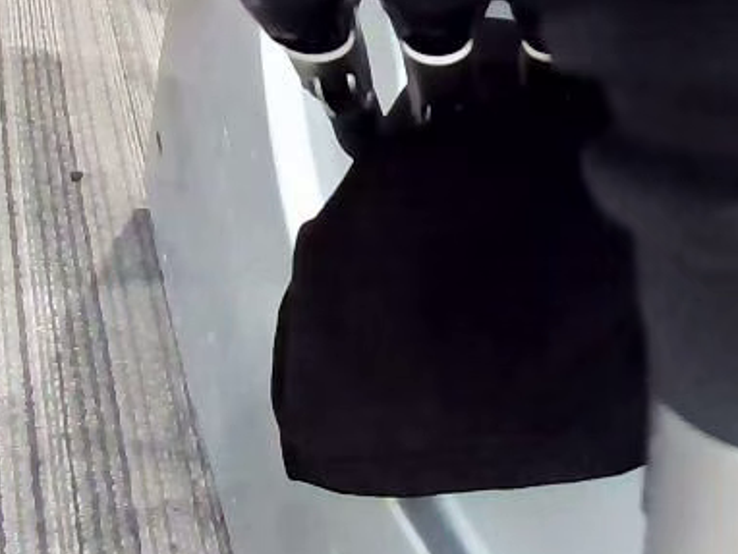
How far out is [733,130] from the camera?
1.70 inches

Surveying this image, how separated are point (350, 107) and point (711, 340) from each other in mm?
126

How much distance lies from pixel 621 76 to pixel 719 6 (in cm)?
1.0

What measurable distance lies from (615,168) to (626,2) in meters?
0.01

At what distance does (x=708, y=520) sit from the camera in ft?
0.19

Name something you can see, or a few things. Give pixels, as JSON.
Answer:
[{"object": "black cloth", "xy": [456, 317]}]

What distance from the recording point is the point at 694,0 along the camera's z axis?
42 mm

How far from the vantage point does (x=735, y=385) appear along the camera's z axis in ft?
0.17

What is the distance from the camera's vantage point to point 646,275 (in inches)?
2.22

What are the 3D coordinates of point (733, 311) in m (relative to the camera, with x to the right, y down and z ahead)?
(0.033, 0.003, 0.048)

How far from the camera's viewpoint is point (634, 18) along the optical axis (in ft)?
0.15

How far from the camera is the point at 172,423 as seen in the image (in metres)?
0.42

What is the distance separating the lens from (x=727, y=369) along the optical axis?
0.165ft

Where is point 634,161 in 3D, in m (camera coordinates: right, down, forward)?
(0.025, -0.011, 0.052)
